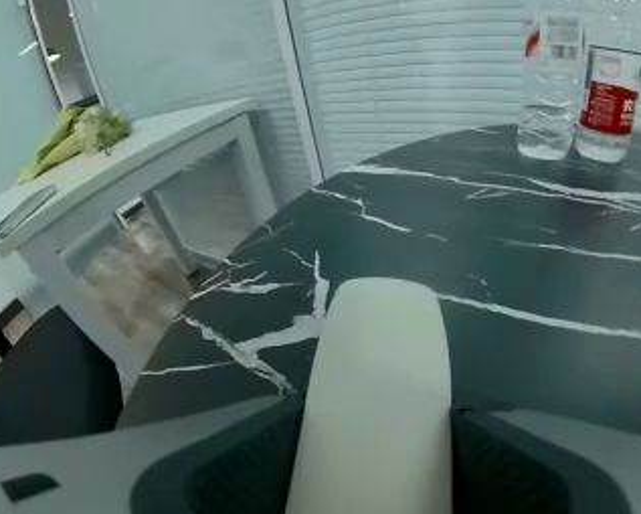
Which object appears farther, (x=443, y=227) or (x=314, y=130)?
(x=314, y=130)

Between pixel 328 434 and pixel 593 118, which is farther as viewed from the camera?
pixel 593 118

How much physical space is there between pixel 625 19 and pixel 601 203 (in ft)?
0.658

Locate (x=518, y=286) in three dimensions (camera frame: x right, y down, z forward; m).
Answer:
(0.115, 0.018, 0.155)

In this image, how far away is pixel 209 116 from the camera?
618mm

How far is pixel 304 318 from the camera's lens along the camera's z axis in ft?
0.587

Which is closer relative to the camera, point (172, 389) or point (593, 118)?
point (172, 389)

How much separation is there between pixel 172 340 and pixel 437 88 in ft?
1.836

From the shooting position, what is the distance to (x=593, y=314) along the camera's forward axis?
124 mm

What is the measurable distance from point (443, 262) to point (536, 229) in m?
0.082

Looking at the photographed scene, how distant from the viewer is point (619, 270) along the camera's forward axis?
5.46 inches

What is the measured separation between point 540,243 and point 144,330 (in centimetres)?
159.0

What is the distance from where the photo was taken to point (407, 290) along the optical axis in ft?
0.385

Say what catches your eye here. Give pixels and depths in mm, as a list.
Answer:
- cream telephone handset (362, 486): 77 mm

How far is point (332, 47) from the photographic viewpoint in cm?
54.6

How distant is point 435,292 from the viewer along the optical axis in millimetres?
169

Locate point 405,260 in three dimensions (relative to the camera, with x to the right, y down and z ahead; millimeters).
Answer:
(56, 2, 198)

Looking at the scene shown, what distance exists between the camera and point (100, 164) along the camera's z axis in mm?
528
